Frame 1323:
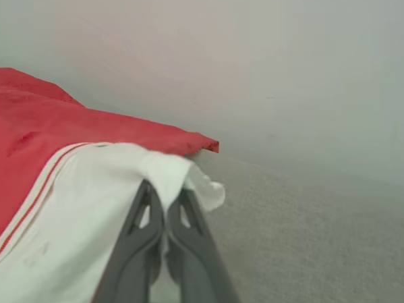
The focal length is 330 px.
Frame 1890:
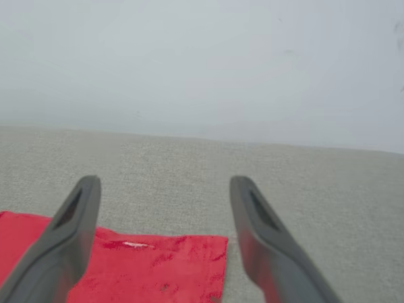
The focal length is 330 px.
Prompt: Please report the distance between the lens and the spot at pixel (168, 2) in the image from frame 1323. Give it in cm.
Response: 42.6 cm

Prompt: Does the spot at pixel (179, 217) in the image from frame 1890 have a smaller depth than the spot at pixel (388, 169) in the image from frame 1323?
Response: Yes

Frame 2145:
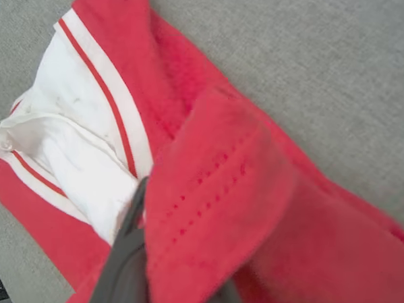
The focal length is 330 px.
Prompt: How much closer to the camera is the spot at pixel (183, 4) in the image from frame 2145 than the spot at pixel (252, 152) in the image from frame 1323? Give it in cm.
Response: 31.2 cm

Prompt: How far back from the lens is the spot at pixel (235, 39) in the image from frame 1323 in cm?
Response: 43.2 cm

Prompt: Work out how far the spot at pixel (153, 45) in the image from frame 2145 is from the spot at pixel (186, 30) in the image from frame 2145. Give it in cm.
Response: 3.1 cm

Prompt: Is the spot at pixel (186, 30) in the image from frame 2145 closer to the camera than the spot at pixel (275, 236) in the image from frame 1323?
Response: Yes

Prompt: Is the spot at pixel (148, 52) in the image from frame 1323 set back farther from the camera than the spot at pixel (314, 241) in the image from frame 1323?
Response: Yes

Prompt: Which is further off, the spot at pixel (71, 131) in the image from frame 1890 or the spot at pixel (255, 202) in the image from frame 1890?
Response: The spot at pixel (71, 131) in the image from frame 1890

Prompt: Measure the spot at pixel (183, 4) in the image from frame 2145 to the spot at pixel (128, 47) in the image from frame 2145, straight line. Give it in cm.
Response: 5.2 cm

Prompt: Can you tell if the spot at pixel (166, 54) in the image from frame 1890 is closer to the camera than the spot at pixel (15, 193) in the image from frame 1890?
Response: No

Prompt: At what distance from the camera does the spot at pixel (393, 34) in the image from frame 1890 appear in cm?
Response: 54.3 cm

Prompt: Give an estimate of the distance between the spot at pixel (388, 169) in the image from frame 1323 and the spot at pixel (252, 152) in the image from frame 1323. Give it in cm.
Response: 18.5 cm

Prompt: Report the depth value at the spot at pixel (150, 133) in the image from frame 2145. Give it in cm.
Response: 17.6 cm

